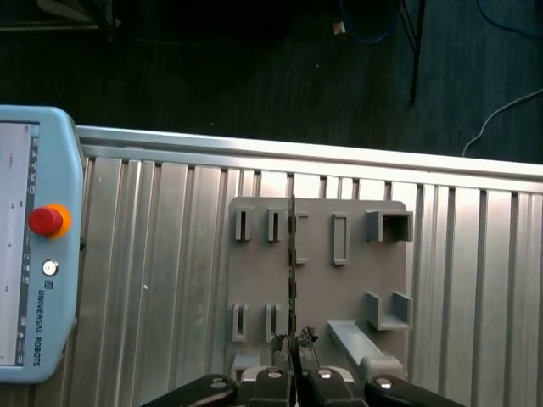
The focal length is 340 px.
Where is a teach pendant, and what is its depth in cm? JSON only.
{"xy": [34, 246], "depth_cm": 34.9}
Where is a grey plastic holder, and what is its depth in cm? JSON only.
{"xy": [317, 280], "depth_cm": 38.9}
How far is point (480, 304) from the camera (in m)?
0.399
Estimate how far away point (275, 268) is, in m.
0.388
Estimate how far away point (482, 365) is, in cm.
39.6
